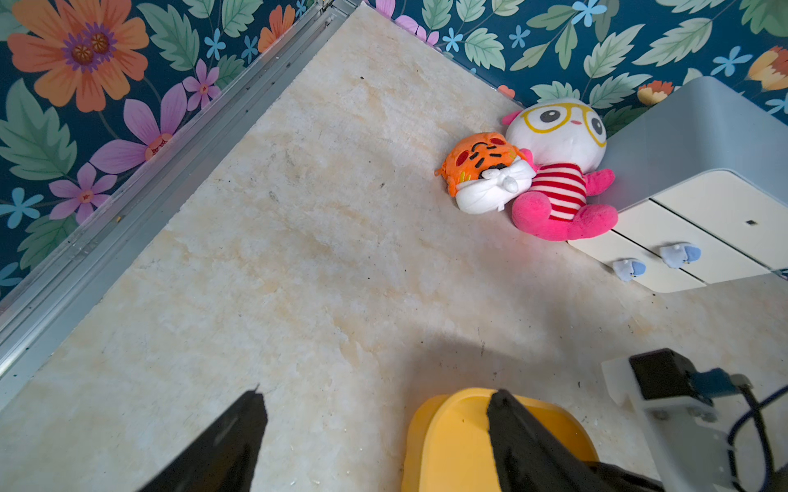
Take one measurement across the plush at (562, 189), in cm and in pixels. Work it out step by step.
Physical size ≈ 18.0 cm
Opposite edges: (553, 100), (568, 239)
Size in the image = √((568 − 553)² + (239 − 100)²) = 140 px
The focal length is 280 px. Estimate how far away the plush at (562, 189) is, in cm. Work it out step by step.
Depth = focal length × physical size ÷ size in the image = 280 × 18.0 ÷ 140 = 36.0 cm
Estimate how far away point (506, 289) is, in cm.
34.2
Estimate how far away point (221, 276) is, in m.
0.268
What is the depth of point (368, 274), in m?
0.305
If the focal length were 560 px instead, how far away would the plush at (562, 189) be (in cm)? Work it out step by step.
Depth = focal length × physical size ÷ size in the image = 560 × 18.0 ÷ 140 = 72.0 cm
